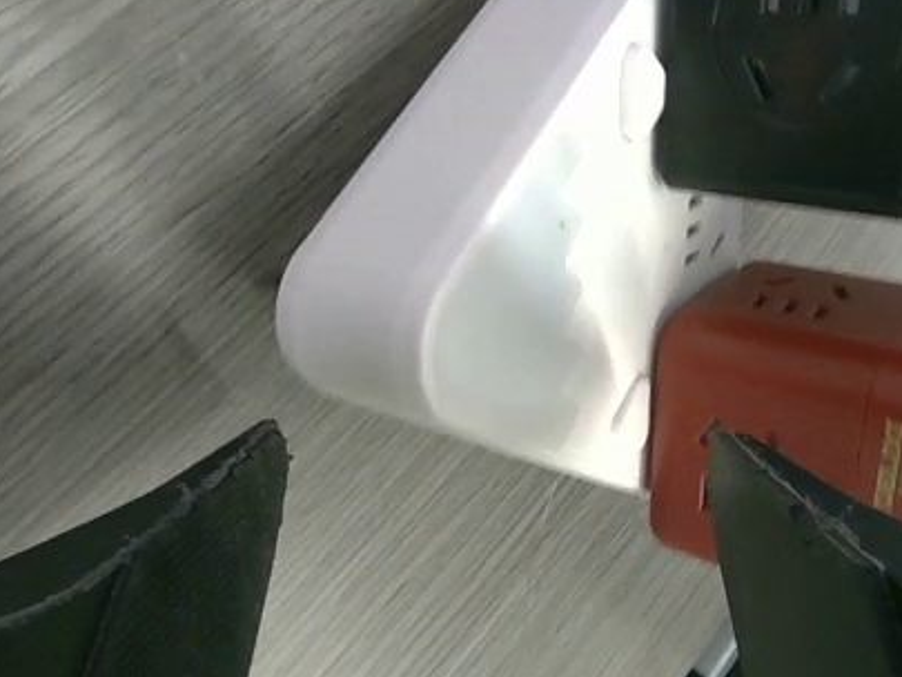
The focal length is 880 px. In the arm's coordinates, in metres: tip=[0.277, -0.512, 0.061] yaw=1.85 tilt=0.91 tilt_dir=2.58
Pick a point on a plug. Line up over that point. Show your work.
Plug: pixel (822, 395)
Where the gripper would land: (503, 439)
Error right in the image ≈ 0.051 m
Error up in the image ≈ 0.002 m
Image right, in the arm's axes = (cos(yaw), sin(yaw)) = (cos(1.85), sin(1.85)) = (-0.276, 0.961)
Image up, in the arm's axes = (-sin(yaw), cos(yaw)) = (-0.961, -0.276)
Move = error right * image right + error up * image up = 0.051 * (-0.276, 0.961) + 0.002 * (-0.961, -0.276) = (-0.016, 0.048) m
Target = tip + move = (0.277, -0.512) + (-0.016, 0.048) = (0.261, -0.464) m
Distance to move = sqrt((-0.016)^2 + 0.048^2) = 0.051 m
Already lined up (within 0.02 m)? 0.051 >= 0.02, so no
